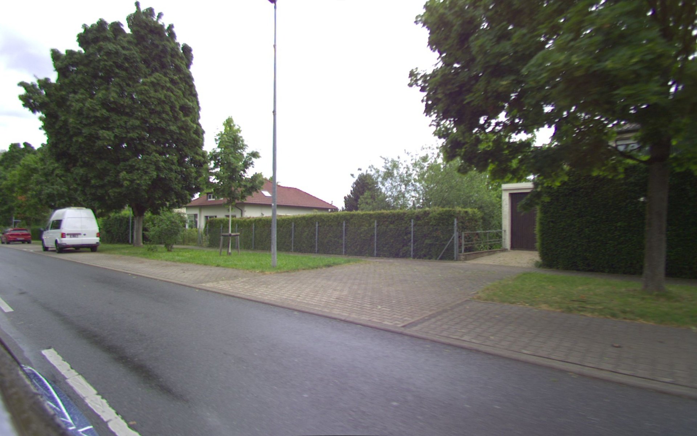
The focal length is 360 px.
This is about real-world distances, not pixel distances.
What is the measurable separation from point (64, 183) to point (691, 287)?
1319 inches

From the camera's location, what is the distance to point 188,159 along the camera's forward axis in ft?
76.7

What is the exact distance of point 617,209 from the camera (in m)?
9.56

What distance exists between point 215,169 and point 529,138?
42.4 feet

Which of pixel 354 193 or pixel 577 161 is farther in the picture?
pixel 354 193

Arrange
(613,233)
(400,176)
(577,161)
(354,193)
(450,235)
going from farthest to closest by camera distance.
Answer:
(354,193) > (400,176) > (450,235) > (613,233) > (577,161)

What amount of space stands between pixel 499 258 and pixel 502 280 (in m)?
5.12

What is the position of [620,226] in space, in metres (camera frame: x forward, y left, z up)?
(9.50, -7.29, -0.24)

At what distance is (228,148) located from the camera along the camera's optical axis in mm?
15281

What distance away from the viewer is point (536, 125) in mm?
8140

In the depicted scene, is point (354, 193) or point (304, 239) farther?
point (354, 193)

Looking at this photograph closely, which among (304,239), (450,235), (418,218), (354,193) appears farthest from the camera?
(354,193)

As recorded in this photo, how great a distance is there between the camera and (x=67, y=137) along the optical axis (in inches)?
793

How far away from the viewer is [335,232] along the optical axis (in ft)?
57.2

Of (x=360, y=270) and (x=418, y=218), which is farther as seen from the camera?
(x=418, y=218)

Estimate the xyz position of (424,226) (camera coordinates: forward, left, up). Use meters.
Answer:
(14.16, -3.18, -0.37)

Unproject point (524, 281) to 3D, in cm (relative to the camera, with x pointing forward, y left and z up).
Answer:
(816, -408, -141)

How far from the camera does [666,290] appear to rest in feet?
20.1

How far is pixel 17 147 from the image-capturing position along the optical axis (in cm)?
4621

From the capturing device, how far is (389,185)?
20.0m

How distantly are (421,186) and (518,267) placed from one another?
24.0 feet

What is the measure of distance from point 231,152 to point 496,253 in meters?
11.9

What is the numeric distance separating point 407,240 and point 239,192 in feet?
25.3
